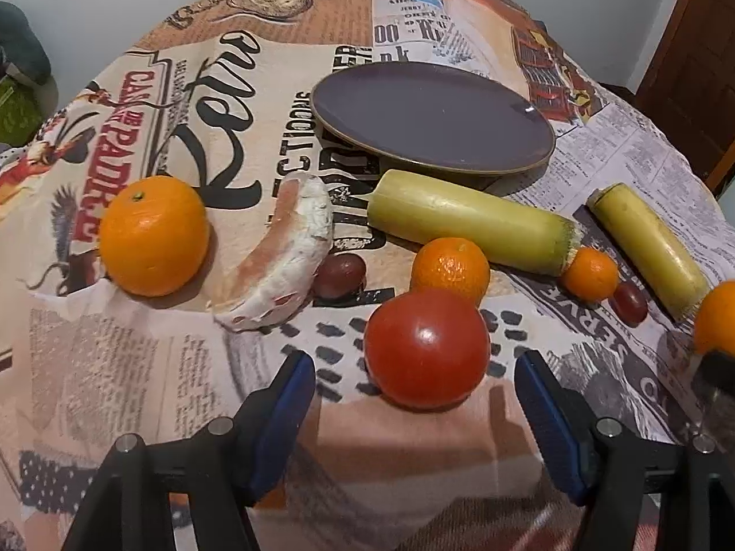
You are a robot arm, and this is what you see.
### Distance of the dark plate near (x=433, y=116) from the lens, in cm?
The camera is separated from the dark plate near (x=433, y=116) by 26.7cm.

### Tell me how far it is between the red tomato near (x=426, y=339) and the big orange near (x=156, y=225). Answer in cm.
As the crow flies, the red tomato near (x=426, y=339) to the big orange near (x=156, y=225) is 13.5cm.

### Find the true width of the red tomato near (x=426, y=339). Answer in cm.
Measured across, the red tomato near (x=426, y=339) comes to 4.6cm.

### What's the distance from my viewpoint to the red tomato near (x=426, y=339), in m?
The z-distance from the camera to the red tomato near (x=426, y=339) is 0.118m.

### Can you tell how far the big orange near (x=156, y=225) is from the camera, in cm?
Relative to the camera, the big orange near (x=156, y=225) sits at a depth of 13.3cm.

